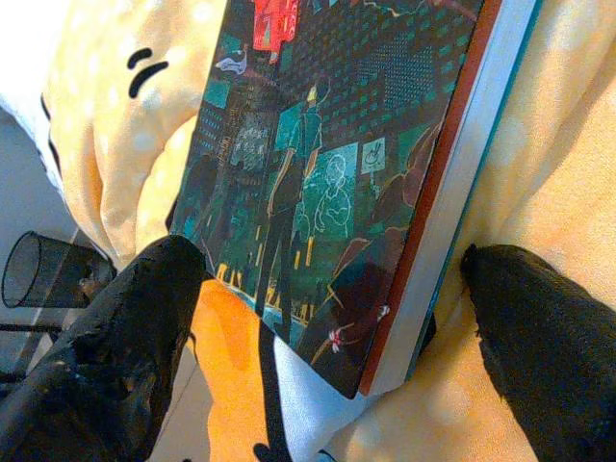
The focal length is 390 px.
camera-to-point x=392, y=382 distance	9.5 cm
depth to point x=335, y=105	10.9 cm
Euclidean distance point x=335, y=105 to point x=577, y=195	6.3 cm
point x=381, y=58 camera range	9.6 cm
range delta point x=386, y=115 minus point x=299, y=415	-2.9 cm
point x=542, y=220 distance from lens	9.4 cm
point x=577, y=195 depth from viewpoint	9.1 cm
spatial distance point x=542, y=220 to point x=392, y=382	5.3 cm
